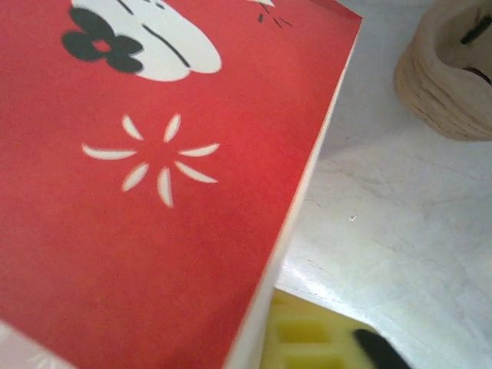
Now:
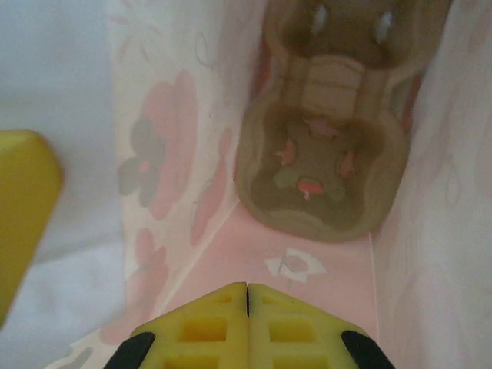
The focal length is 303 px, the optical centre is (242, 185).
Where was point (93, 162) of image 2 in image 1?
moved
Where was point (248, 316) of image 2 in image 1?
on the gripper
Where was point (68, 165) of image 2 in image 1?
moved
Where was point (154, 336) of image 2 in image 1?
on the gripper
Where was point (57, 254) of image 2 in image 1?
moved
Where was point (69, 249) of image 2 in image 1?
moved
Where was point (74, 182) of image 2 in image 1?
moved
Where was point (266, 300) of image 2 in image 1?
on the gripper
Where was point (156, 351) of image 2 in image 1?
on the gripper
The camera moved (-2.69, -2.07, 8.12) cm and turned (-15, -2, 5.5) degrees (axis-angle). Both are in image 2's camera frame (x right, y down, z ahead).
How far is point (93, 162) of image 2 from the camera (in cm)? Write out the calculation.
Match in image 1: it moved, so can't triangulate
Depth ≈ 8.6 cm
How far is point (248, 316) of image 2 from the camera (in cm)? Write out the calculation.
Match in image 1: it moves with the camera, so can't triangulate
Depth ≈ 6.9 cm
